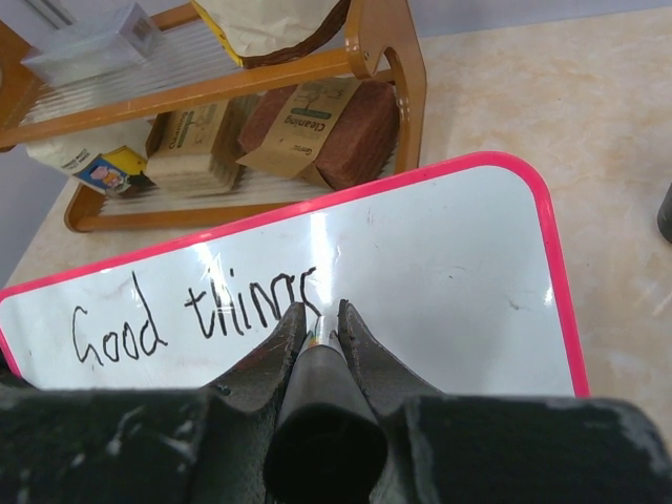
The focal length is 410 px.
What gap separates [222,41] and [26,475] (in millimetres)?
357

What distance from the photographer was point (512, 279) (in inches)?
6.84

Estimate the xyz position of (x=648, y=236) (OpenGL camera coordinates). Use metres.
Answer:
(0.239, 0.014, -0.310)

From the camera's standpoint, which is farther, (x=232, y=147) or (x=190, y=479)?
(x=232, y=147)

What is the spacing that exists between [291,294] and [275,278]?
11 mm

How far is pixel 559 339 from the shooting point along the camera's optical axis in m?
0.174

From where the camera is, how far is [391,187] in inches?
7.09

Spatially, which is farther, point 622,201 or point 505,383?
point 622,201

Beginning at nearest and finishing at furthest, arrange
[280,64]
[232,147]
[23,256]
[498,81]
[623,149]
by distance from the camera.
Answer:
[280,64]
[623,149]
[498,81]
[232,147]
[23,256]

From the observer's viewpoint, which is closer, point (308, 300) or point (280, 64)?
point (308, 300)

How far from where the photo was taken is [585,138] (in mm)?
363

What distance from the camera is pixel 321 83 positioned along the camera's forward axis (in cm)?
41.7

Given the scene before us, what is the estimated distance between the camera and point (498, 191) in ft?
0.551

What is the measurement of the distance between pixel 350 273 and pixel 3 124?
53.4 cm

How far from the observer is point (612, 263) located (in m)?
0.312

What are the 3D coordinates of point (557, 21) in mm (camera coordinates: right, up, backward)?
(234, 248, -430)

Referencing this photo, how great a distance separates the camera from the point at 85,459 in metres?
0.036

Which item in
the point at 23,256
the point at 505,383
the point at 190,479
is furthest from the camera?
the point at 23,256

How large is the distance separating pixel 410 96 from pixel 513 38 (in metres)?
0.157

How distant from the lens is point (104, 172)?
521 mm

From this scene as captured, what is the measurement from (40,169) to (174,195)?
0.355 meters

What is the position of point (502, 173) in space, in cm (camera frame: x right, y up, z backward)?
(6.8, 3.3, -16.6)

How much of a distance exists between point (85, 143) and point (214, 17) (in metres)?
0.283
